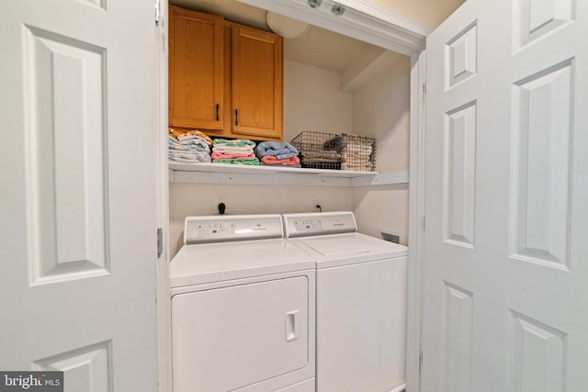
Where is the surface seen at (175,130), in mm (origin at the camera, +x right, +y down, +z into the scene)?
(-786, -431, 1318)

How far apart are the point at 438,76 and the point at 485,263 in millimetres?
989

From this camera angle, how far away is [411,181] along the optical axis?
51.4 inches

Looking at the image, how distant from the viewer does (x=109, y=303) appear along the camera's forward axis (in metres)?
0.59

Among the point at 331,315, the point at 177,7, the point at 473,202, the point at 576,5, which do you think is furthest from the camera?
the point at 177,7

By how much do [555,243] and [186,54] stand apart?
2046 mm

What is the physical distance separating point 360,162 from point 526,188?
1067 millimetres

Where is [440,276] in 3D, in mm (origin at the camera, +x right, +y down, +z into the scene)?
(811, 448, 1105)

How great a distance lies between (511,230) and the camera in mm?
791

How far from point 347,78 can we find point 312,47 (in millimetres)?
459

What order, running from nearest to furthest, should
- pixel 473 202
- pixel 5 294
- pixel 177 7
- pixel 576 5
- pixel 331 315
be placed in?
pixel 5 294 → pixel 576 5 → pixel 473 202 → pixel 331 315 → pixel 177 7

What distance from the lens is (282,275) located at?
39.4 inches

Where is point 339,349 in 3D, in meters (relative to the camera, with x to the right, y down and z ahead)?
(0.26, 0.87, 1.13)

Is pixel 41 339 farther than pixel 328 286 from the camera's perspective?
No

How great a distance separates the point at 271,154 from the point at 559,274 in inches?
58.0

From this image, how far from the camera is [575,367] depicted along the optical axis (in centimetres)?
64

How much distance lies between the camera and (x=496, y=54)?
831mm

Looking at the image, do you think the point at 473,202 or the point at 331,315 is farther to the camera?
the point at 331,315

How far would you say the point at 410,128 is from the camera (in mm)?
1357

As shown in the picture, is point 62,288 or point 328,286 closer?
point 62,288

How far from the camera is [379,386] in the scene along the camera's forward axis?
126 centimetres

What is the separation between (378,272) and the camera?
1230 mm

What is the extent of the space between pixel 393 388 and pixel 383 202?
1.26 meters
